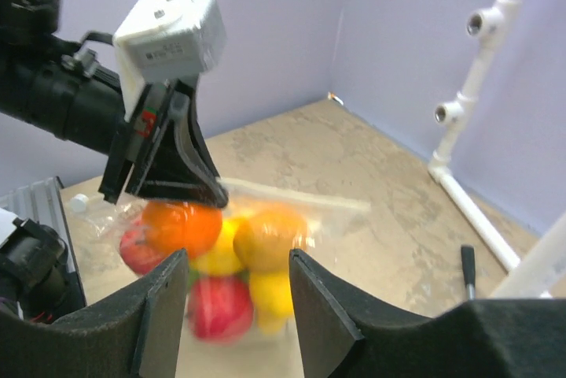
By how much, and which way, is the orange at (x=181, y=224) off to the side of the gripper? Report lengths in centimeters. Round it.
5 left

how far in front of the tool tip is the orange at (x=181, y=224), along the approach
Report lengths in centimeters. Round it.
10

